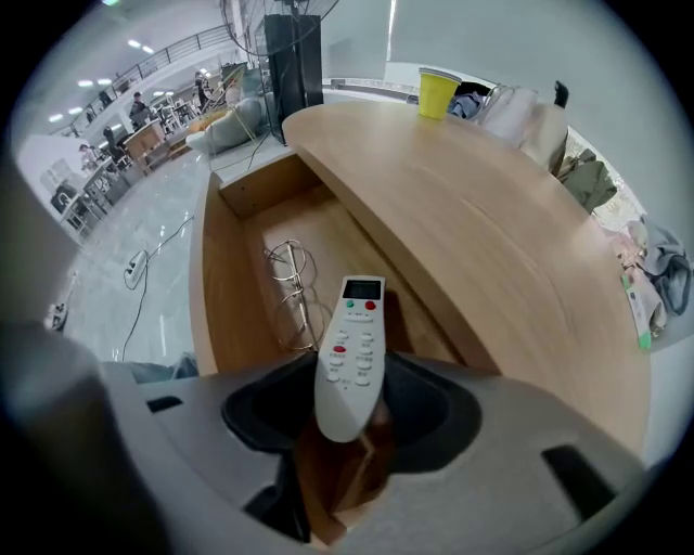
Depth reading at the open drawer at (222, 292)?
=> Around 106 mm.
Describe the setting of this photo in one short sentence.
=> It is a large, bright indoor space with a shiny floor, desks and people in the background.
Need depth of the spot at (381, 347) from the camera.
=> Roughly 99 mm from the viewpoint.
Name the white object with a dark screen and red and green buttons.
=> a remote control
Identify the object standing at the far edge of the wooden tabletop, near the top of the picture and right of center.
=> It is a yellow cup.
